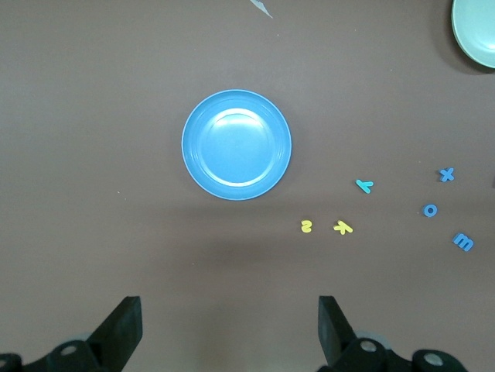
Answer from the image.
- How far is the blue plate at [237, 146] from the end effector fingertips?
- Estimated at 41.7 cm.
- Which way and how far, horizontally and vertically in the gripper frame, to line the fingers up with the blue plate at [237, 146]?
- Go 1.4 cm left and 10.7 cm up.
